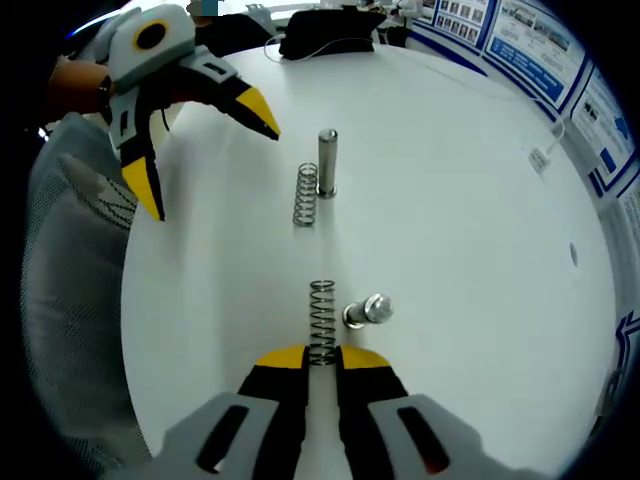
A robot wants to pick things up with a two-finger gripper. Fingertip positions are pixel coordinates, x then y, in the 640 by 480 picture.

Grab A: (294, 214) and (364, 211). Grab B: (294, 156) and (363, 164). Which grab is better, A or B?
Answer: B

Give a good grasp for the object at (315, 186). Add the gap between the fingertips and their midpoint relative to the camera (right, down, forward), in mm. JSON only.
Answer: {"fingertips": [[296, 161], [353, 185]], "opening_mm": 44, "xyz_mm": [0, -50, 136]}

